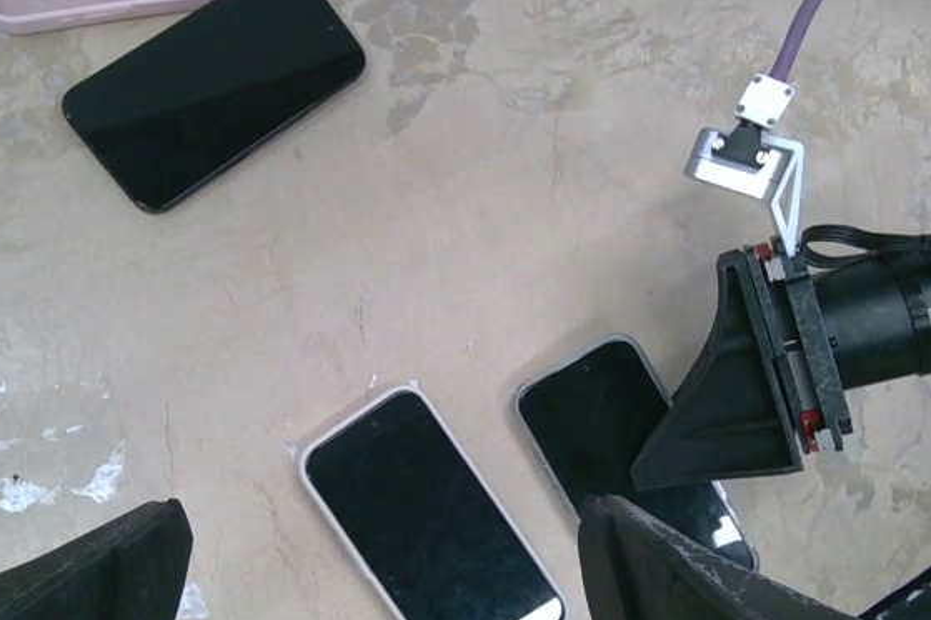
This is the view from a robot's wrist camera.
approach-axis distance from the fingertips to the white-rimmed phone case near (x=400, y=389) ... 162 millimetres
